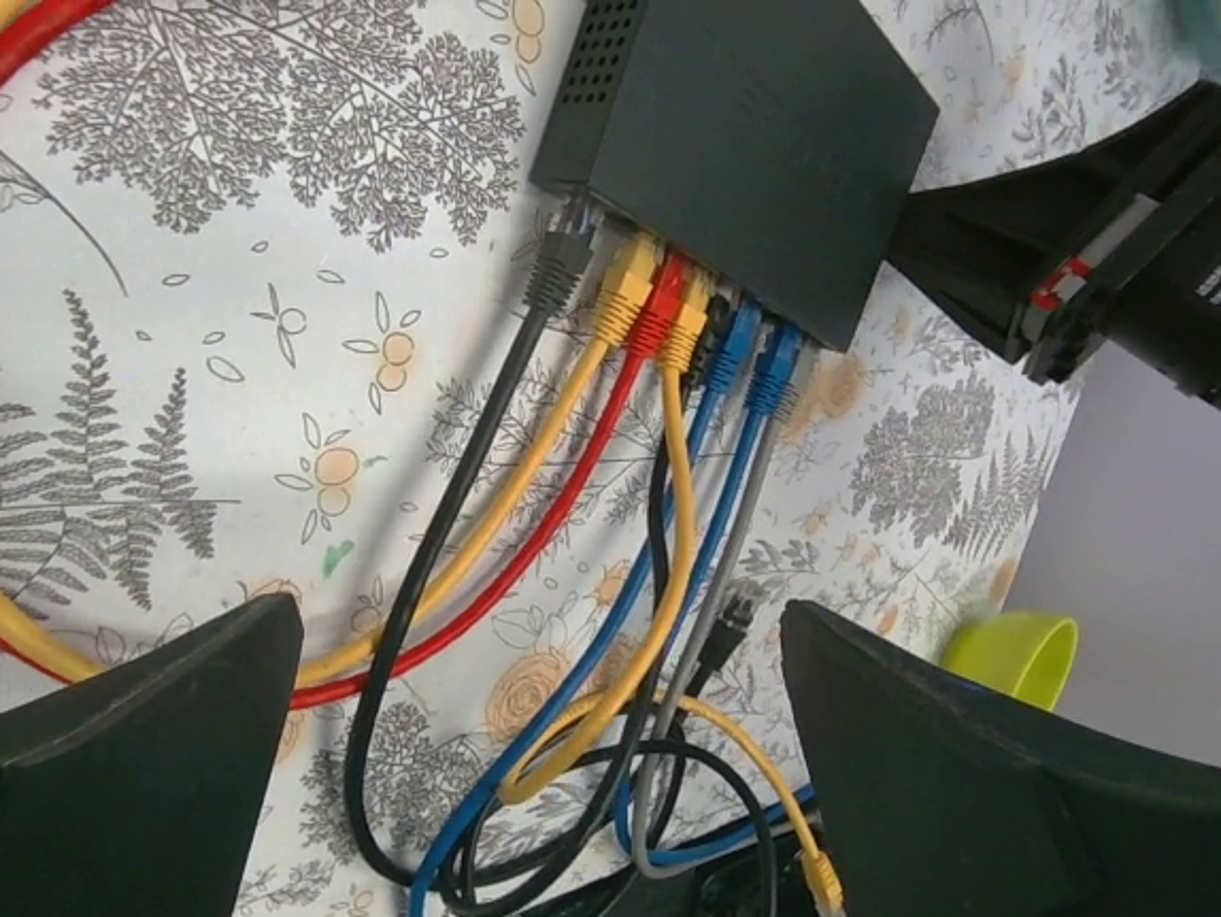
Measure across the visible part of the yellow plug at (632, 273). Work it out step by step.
True size ≈ 3.4 cm
Endpoints: (599, 338), (652, 237)
Apparent size = √((652 - 599)² + (338 - 237)²) = 114 px
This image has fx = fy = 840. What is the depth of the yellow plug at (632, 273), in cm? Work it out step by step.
Depth = focal length · true size / apparent size = 840 · 3.4 / 114 = 25.1 cm
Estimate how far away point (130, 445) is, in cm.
19.3
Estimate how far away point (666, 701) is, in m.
0.358
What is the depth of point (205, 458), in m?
0.206
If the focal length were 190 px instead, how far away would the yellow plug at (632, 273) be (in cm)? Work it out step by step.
Depth = focal length · true size / apparent size = 190 · 3.4 / 114 = 5.7 cm
